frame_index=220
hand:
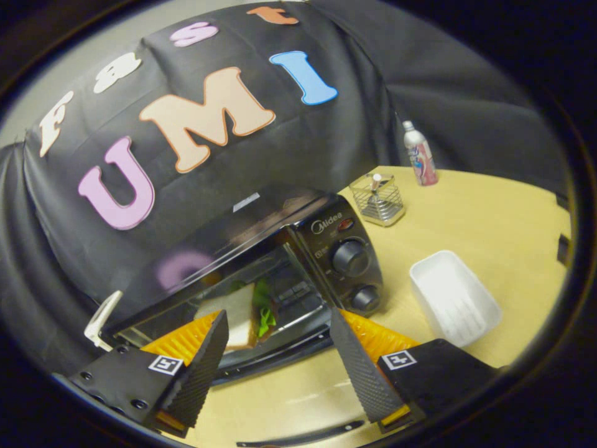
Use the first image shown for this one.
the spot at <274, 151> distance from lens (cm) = 62.5
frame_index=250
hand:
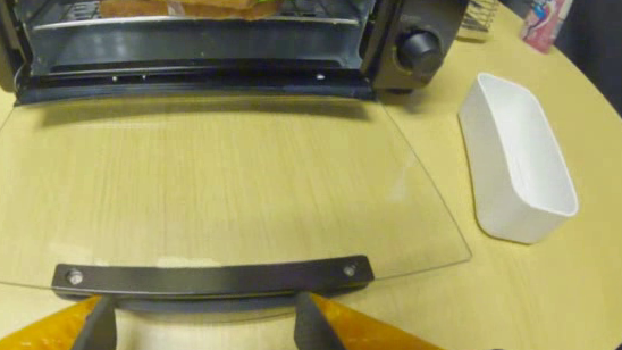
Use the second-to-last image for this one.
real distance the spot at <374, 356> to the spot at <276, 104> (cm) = 73.8
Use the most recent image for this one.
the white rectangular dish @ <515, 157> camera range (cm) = 29.1
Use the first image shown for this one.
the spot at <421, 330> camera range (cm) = 17.1
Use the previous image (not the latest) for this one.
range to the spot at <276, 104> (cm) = 57.4
